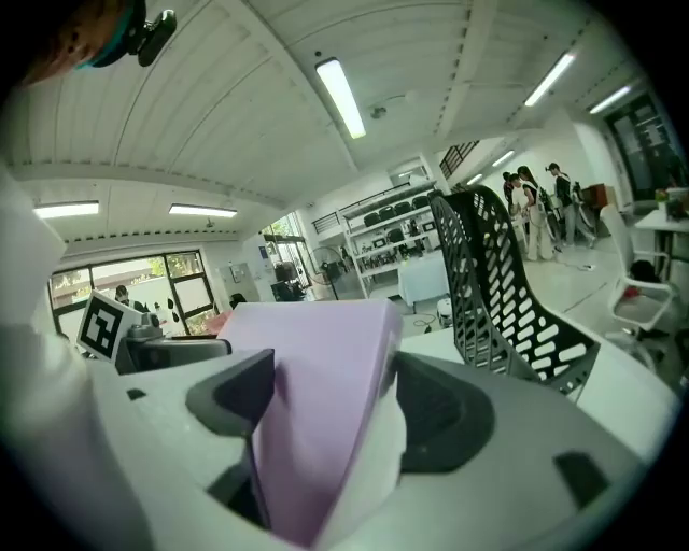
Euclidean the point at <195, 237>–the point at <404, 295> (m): 4.59
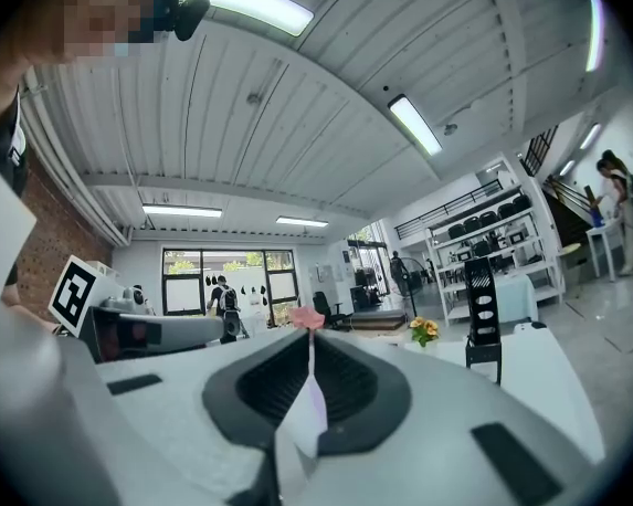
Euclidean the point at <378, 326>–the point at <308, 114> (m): 4.02
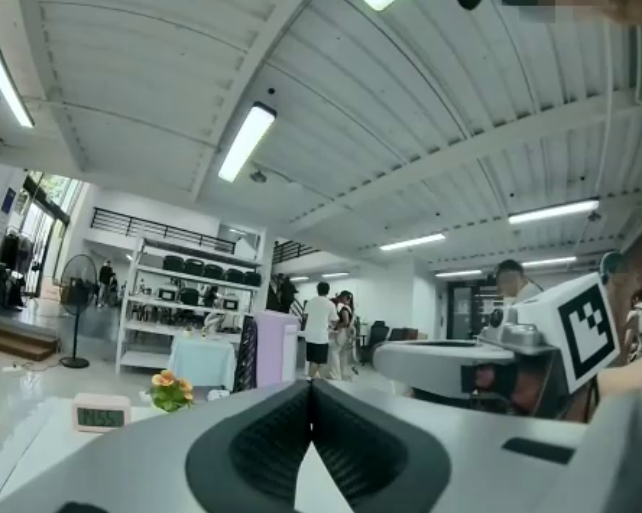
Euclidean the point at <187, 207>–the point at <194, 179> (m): 0.54
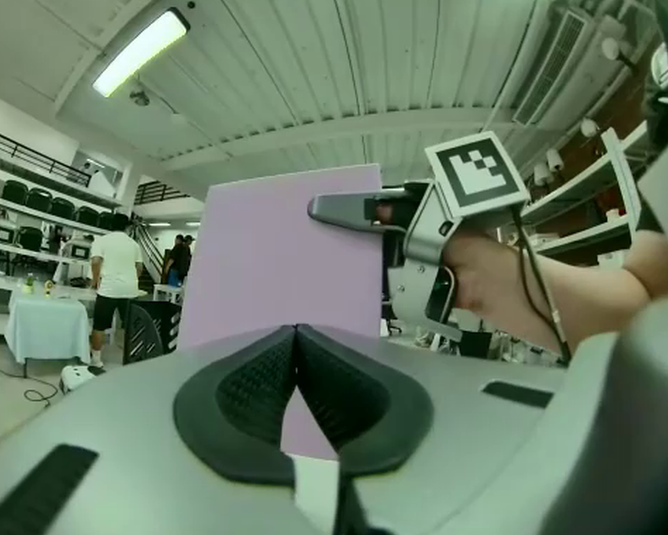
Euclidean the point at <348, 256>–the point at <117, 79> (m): 2.19
